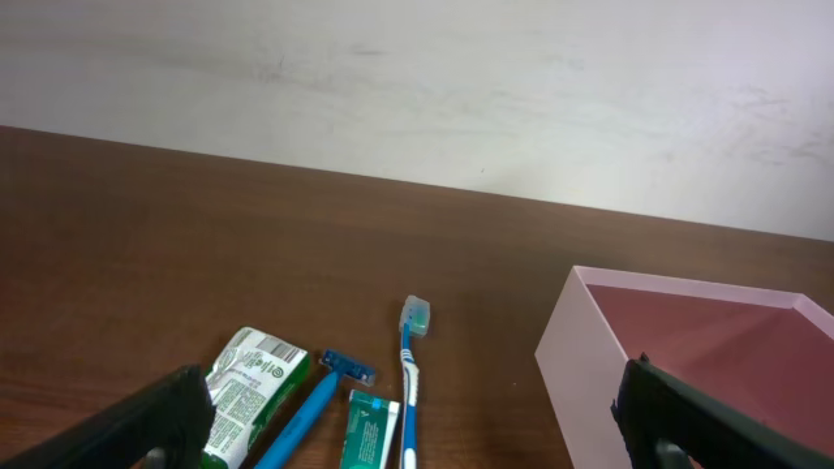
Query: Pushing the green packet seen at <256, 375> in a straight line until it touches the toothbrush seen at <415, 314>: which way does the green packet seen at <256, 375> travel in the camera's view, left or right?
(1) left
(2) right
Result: (2) right
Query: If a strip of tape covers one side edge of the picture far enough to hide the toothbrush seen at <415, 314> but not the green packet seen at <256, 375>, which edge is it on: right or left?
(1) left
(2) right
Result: (2) right
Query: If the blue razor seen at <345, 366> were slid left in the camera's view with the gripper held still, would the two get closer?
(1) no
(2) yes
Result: (1) no
